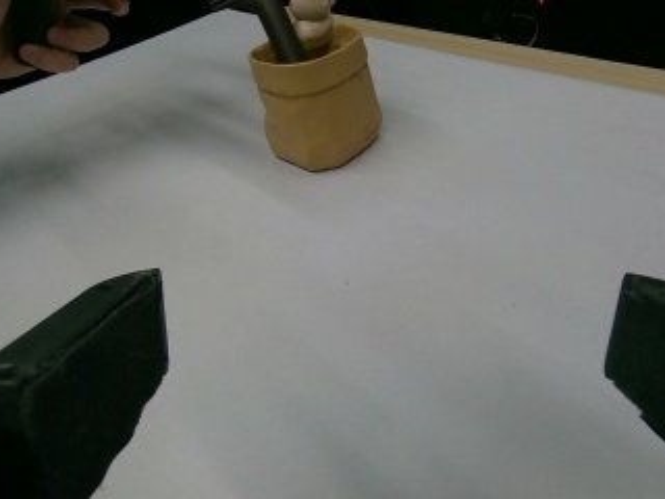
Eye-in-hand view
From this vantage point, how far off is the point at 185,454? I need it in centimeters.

About 18.6 centimeters from the camera.

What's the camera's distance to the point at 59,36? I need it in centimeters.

I'd estimate 33.6 centimeters.

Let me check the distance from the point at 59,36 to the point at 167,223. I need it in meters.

0.172 meters

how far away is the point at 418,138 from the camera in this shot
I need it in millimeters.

Roughly 332 millimeters.

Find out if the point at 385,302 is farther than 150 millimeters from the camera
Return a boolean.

True

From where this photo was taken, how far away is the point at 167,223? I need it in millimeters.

About 303 millimeters from the camera.

